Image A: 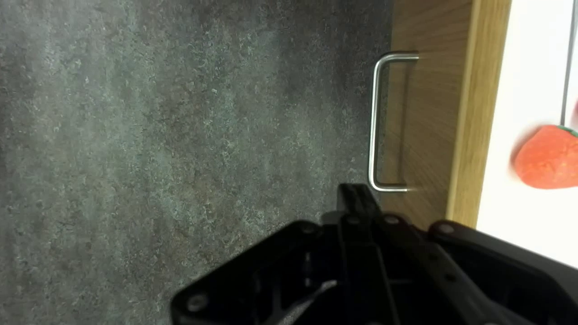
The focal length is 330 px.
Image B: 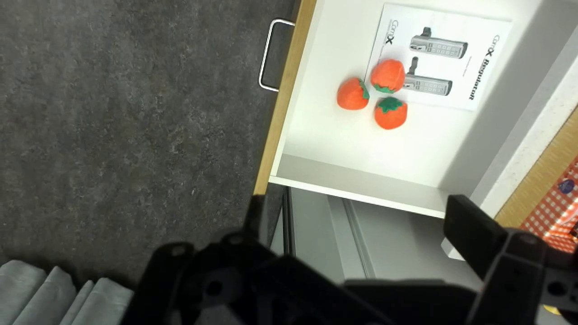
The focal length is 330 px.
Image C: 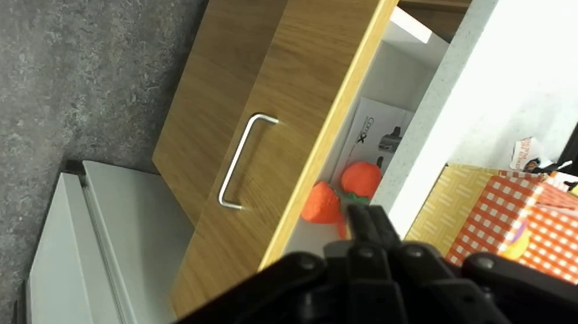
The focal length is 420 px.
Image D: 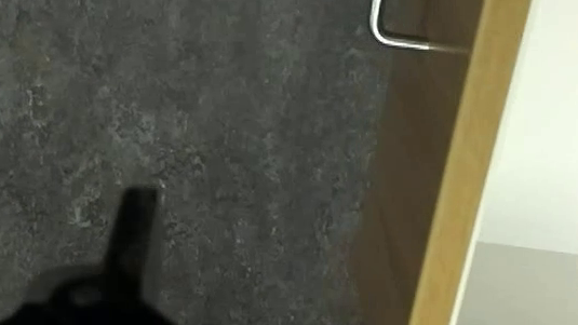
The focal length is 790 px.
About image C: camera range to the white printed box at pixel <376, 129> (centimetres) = 58.5
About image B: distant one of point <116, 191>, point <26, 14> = point <116, 191>
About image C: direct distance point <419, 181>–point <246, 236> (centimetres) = 18.5
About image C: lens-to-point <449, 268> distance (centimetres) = 12.5
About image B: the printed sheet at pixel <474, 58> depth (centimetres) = 55.5
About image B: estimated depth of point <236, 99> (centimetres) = 134.4
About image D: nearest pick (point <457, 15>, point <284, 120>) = point <457, 15>
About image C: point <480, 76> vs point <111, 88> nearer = point <480, 76>
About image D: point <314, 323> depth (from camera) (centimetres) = 142.5
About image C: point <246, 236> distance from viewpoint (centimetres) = 44.1
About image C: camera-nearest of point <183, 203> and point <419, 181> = point <419, 181>
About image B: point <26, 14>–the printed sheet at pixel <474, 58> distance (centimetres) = 144.6
